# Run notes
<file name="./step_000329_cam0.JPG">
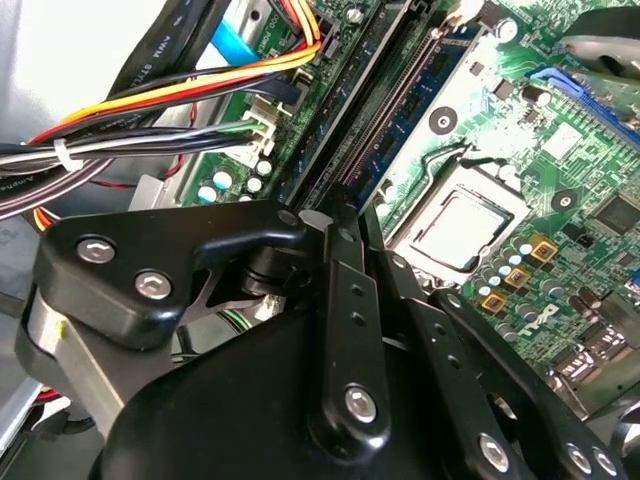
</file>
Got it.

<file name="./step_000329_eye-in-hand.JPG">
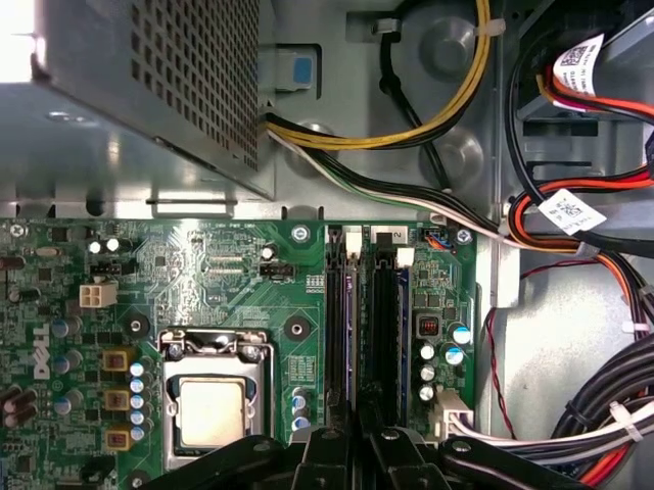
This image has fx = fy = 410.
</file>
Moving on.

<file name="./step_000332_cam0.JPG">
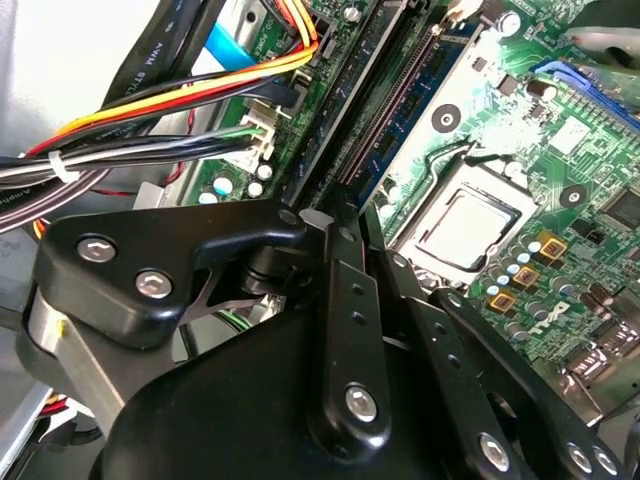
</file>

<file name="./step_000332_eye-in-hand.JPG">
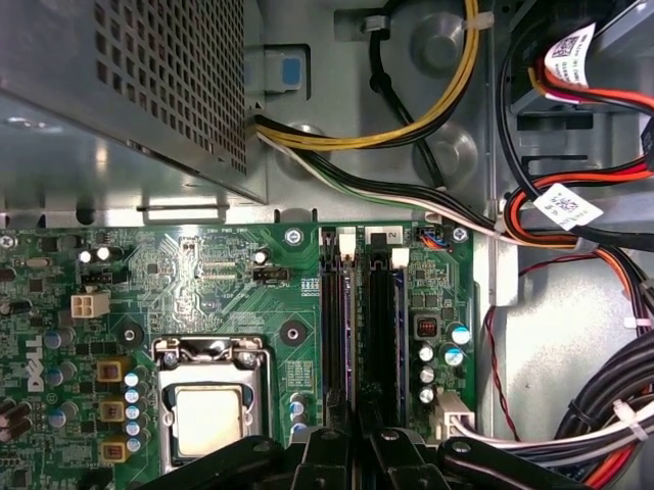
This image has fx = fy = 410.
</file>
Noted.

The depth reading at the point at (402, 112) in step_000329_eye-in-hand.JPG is 7.5 inches.
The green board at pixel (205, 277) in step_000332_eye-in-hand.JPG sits 7.2 inches from the camera.
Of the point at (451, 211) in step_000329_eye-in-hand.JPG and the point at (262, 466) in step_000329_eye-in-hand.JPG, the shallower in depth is the point at (262, 466) in step_000329_eye-in-hand.JPG.
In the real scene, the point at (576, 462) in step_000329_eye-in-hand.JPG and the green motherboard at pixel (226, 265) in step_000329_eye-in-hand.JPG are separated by 6.0 inches, point to point.
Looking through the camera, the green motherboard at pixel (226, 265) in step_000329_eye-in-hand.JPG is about 7.3 inches away.
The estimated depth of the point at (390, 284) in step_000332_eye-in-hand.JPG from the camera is 6.3 inches.
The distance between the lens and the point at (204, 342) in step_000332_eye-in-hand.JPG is 7.1 inches.
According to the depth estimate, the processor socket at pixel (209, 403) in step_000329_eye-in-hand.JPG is 7.1 inches from the camera.
